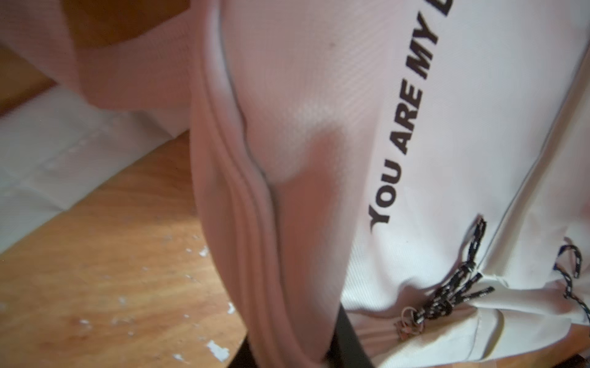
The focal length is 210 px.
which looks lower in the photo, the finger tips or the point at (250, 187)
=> the finger tips
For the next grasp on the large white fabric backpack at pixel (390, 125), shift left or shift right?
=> right
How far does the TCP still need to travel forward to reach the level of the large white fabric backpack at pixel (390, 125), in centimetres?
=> 6.5
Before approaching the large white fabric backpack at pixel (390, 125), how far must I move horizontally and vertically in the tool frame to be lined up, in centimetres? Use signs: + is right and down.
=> [5.7, -5.7]
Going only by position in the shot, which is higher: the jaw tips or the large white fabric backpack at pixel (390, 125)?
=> the large white fabric backpack at pixel (390, 125)
